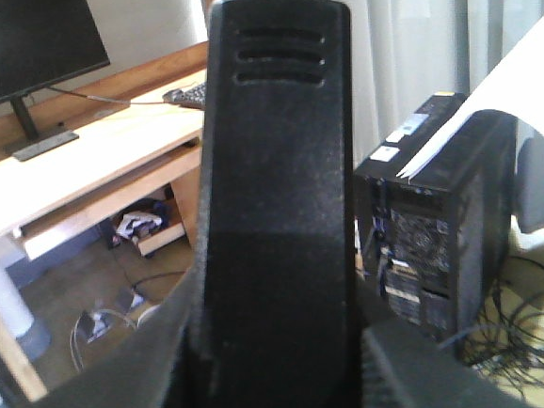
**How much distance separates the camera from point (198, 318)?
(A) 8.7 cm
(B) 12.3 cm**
(A) 8.7 cm

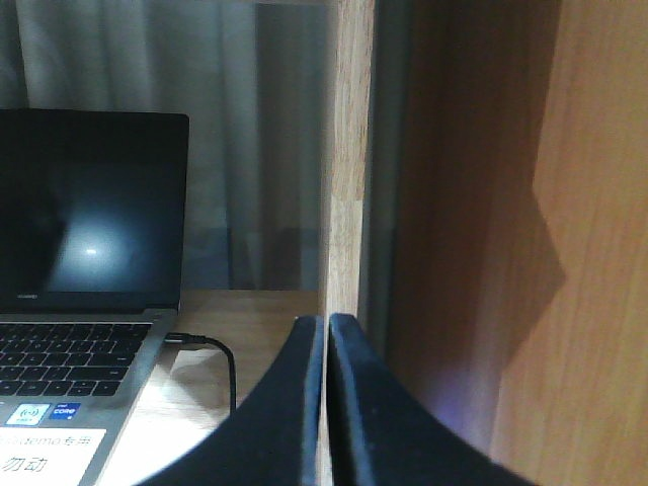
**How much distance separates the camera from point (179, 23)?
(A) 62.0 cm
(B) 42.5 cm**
(A) 62.0 cm

